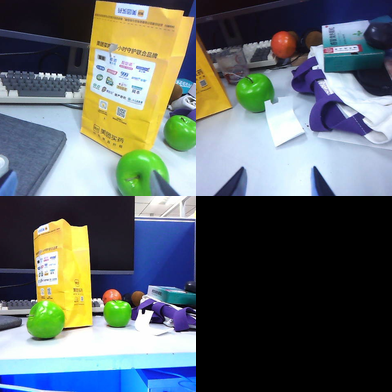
Along the camera's viewing axis, the spot at (147, 35) is 29 centimeters out.
Along the camera's viewing axis, the spot at (70, 90) is 55 centimeters out.
Along the camera's viewing axis, the spot at (143, 80) is 31 centimeters out.
